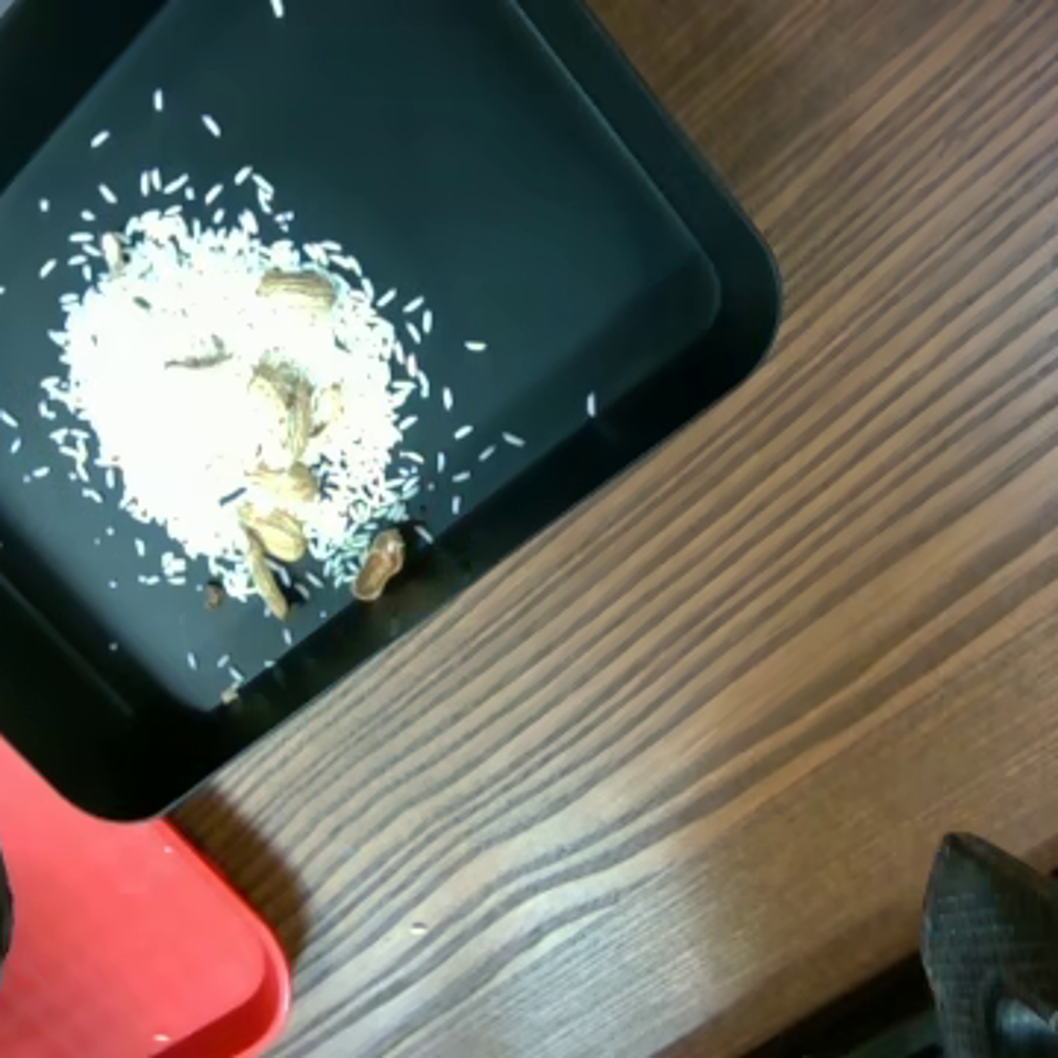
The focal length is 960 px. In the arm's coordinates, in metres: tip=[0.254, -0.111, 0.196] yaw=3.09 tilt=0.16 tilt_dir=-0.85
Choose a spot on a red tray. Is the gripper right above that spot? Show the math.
Red tray: at (142, 971)
Spot straight below the gripper: (544, 435)
Offset right in the image ≈ -0.154 m
Offset up in the image ≈ -0.227 m
Image right, in the arm's axes = (cos(yaw), sin(yaw)) = (cos(3.09), sin(3.09)) = (-0.999, 0.052)
Image up, in the arm's axes = (-sin(yaw), cos(yaw)) = (-0.052, -0.999)
Move = offset right × image right + offset up × image up = -0.154 × (-0.999, 0.052) + (-0.227) × (-0.052, -0.999) = (0.166, 0.219) m
New position = tip + move = (0.254, -0.111) + (0.166, 0.219) = (0.420, 0.108) m
Length of the move = √(0.166² + 0.219²) = 0.275 m
Lined up (within 0.02 m)? 0.275 ≥ 0.02, so no
